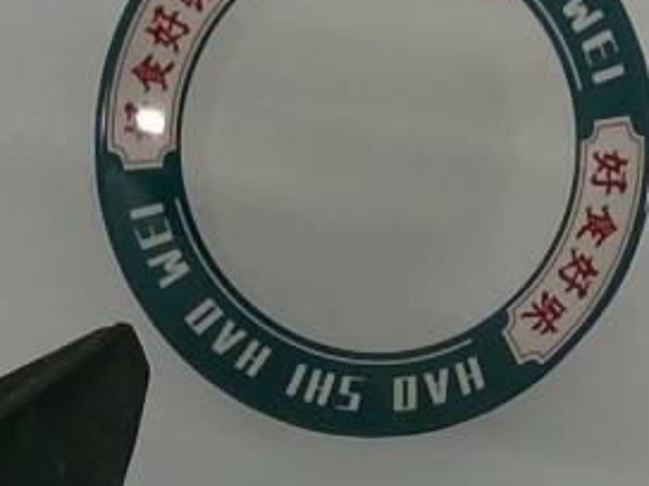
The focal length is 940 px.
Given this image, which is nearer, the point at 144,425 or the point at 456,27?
the point at 456,27

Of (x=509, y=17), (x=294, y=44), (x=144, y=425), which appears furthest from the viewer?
(x=144, y=425)

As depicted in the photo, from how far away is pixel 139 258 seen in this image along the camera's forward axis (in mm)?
320

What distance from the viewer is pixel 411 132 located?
0.29 metres

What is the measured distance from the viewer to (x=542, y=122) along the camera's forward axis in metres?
0.28

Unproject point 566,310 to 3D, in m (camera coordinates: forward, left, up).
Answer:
(0.271, -0.072, -0.020)

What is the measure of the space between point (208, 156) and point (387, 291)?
76 mm

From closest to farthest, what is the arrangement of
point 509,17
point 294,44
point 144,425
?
point 509,17, point 294,44, point 144,425

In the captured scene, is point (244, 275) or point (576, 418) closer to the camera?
point (576, 418)

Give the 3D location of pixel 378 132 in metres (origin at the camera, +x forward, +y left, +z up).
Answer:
(0.297, -0.018, 0.035)

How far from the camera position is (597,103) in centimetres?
26.7

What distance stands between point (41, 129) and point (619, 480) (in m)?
0.23

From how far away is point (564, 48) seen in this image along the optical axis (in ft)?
0.89

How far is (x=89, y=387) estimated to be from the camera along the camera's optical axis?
13.6 centimetres

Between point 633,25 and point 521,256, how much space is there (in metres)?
0.08

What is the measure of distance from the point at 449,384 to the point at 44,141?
17.2cm

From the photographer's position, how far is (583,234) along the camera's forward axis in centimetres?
27.1

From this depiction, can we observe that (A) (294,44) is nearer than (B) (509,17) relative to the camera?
No

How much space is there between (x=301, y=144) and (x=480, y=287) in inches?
2.93

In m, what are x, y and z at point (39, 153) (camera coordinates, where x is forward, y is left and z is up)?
(0.352, 0.101, 0.032)

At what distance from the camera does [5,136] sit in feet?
1.17

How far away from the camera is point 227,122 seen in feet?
1.03

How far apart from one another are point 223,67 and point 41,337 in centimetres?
12.2
